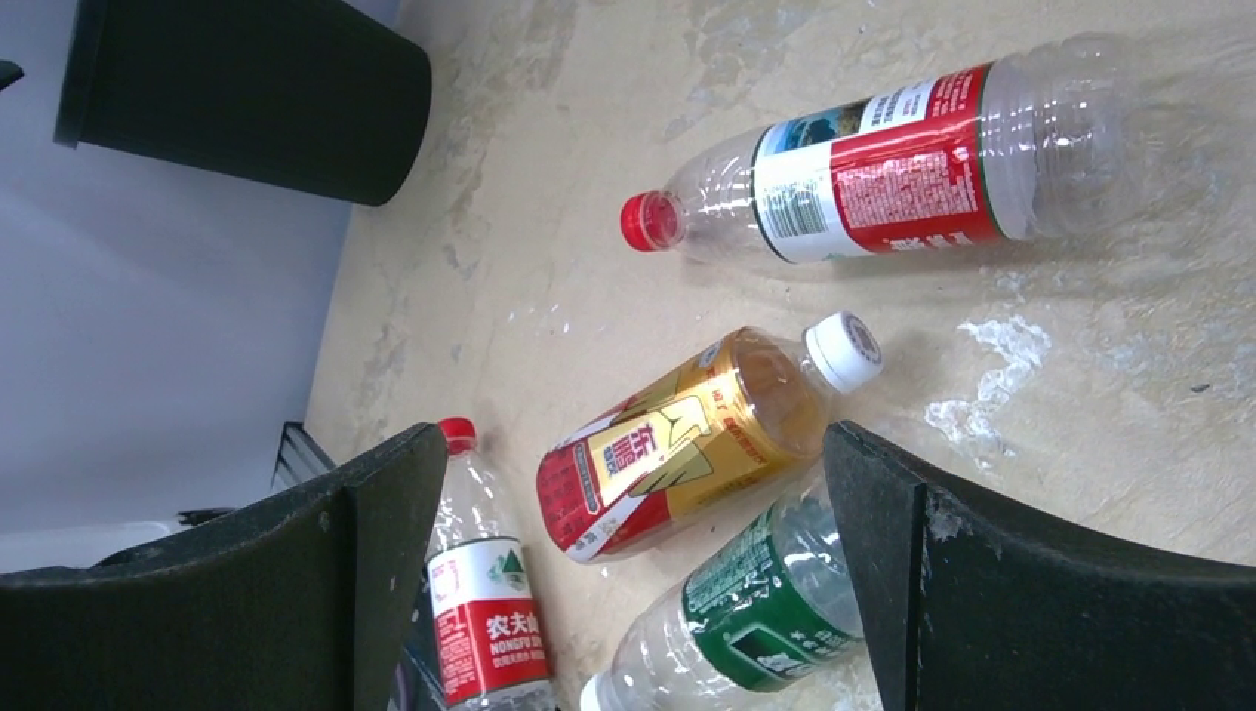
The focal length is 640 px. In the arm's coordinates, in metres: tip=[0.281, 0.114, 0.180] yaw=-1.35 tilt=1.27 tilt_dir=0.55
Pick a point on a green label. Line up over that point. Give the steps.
Green label: at (765, 640)
Spot straight below the gripper: (931, 468)
Gap right in the image ≈ -0.045 m
Gap up in the image ≈ -0.065 m
Image right, in the arm's axes = (cos(yaw), sin(yaw)) = (cos(-1.35), sin(-1.35)) = (0.219, -0.976)
Image up, in the arm's axes = (-sin(yaw), cos(yaw)) = (0.976, 0.219)
Move = gap right · image right + gap up · image up = -0.045 · (0.219, -0.976) + (-0.065) · (0.976, 0.219) = (-0.073, 0.030) m
Goal = tip + move = (0.281, 0.114) + (-0.073, 0.030) = (0.208, 0.144) m
Distance to move = √((-0.073)² + 0.030²) = 0.079 m
Lined up to begin with (within 0.02 m)? 0.079 ≥ 0.02, so no
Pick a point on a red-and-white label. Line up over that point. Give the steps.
Red-and-white label: at (490, 645)
Spot straight below the gripper: (931, 468)
Gap right in the image ≈ -0.248 m
Gap up in the image ≈ -0.093 m
Image right, in the arm's axes = (cos(yaw), sin(yaw)) = (cos(-1.35), sin(-1.35)) = (0.219, -0.976)
Image up, in the arm's axes = (-sin(yaw), cos(yaw)) = (0.976, 0.219)
Move = gap right · image right + gap up · image up = -0.248 · (0.219, -0.976) + (-0.093) · (0.976, 0.219) = (-0.145, 0.222) m
Goal = tip + move = (0.281, 0.114) + (-0.145, 0.222) = (0.136, 0.336) m
Distance to move = √((-0.145)² + 0.222²) = 0.265 m
Lined up to begin with (within 0.02 m)? 0.265 ≥ 0.02, so no
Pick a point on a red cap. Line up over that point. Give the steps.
Red cap: at (647, 215)
Spot straight below the gripper: (931, 468)
Gap right in the image ≈ -0.113 m
Gap up in the image ≈ 0.136 m
Image right, in the arm's axes = (cos(yaw), sin(yaw)) = (cos(-1.35), sin(-1.35)) = (0.219, -0.976)
Image up, in the arm's axes = (-sin(yaw), cos(yaw)) = (0.976, 0.219)
Move = gap right · image right + gap up · image up = -0.113 · (0.219, -0.976) + 0.136 · (0.976, 0.219) = (0.108, 0.140) m
Goal = tip + move = (0.281, 0.114) + (0.108, 0.140) = (0.389, 0.254) m
Distance to move = √(0.108² + 0.140²) = 0.177 m
Lined up to begin with (within 0.02 m)? 0.177 ≥ 0.02, so no
